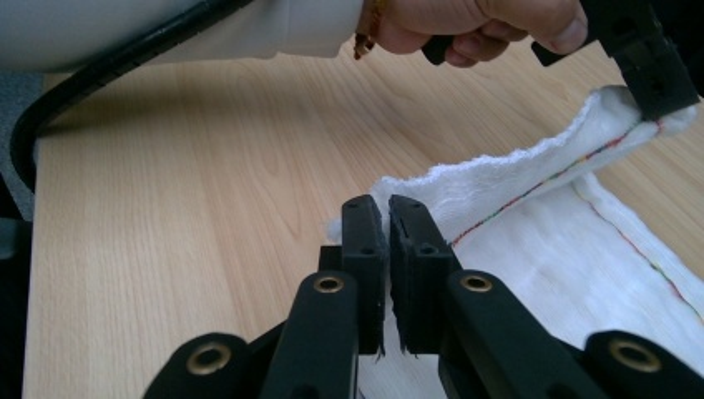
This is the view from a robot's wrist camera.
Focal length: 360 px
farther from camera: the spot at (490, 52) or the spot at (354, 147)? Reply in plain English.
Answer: Given the spot at (490, 52) and the spot at (354, 147), the farther one from the lens is the spot at (354, 147).
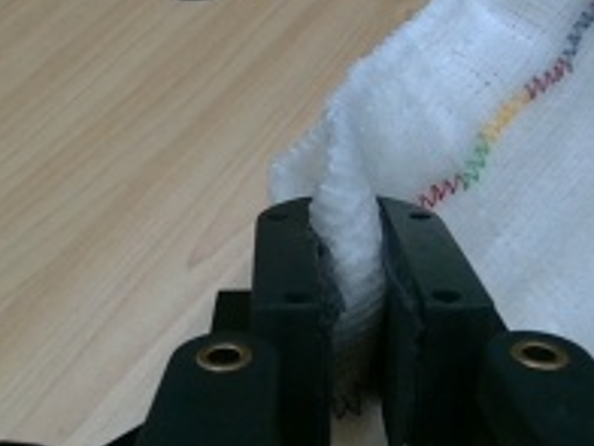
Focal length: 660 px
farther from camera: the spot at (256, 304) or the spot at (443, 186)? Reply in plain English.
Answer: Given the spot at (256, 304) and the spot at (443, 186), the farther one from the lens is the spot at (443, 186).
